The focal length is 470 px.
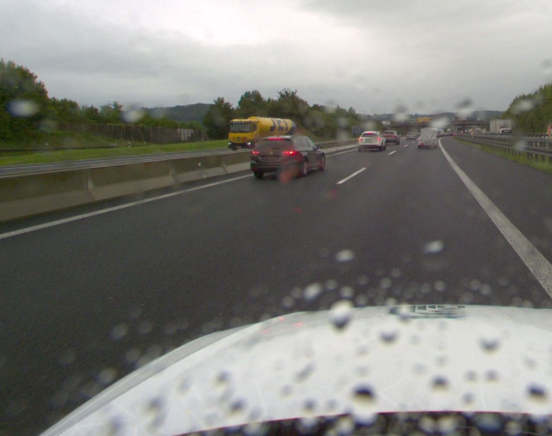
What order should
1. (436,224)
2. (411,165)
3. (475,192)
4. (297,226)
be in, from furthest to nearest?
(411,165)
(475,192)
(297,226)
(436,224)

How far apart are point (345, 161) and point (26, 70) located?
63691 millimetres

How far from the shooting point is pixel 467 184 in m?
12.4

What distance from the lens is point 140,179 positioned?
14184 millimetres

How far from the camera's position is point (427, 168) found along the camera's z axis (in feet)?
60.8

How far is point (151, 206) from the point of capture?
11479 mm

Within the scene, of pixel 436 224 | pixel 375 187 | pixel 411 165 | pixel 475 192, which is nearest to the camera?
pixel 436 224

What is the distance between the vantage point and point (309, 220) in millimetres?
8449

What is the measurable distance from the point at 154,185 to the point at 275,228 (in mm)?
7221

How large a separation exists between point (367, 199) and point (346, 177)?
528 cm

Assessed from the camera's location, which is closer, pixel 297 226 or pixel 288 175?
pixel 297 226

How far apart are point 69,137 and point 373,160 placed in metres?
71.9

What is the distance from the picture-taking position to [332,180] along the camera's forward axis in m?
15.5

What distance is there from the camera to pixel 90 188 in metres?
12.4

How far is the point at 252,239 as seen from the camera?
7324mm

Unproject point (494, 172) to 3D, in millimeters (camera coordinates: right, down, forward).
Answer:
(7649, -1389, 15304)

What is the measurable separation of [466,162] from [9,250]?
18022 millimetres

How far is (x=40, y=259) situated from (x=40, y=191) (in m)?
4.34

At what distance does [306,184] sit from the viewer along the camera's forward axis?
1439 centimetres

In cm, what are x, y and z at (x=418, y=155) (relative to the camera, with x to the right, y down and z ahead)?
(903, -376, 2899)

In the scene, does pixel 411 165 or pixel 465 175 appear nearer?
pixel 465 175

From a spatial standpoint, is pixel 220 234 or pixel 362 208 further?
pixel 362 208

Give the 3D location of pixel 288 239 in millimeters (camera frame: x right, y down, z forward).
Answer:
(240, 298, 7091)
